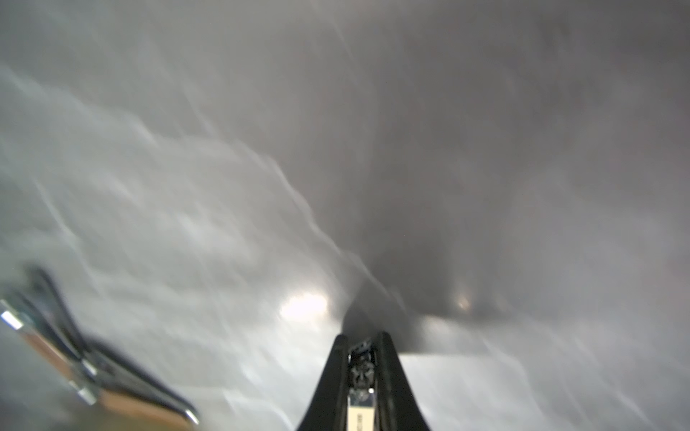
Distance from camera: which is greater, point column 606, row 175 or point column 285, row 403?
point column 285, row 403
Report the depth value at point column 505, row 66. (in m) No need to be exact. Digits only.
0.07
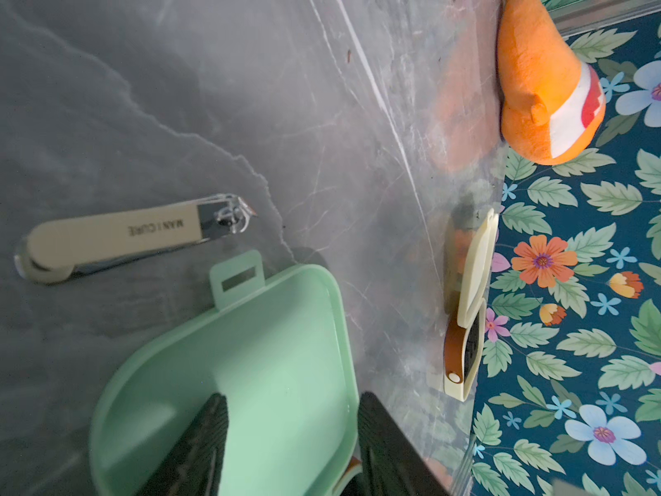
Distance from camera: which is greater, point column 200, row 249 or point column 300, row 102?
point column 300, row 102
Report the depth value at point column 196, row 243. (in m) No need to be exact. Digits only.
0.09
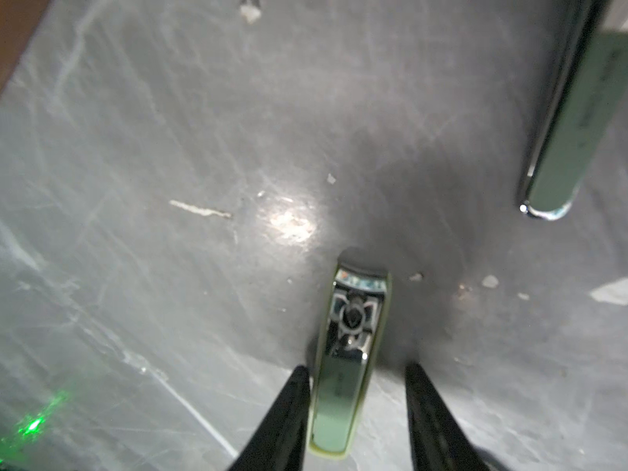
Distance from camera: which is greater, point column 150, row 328 or point column 268, row 247?
point column 150, row 328
Report the depth value at point column 131, row 309. (in m) No need to be exact. Digits only.
0.10
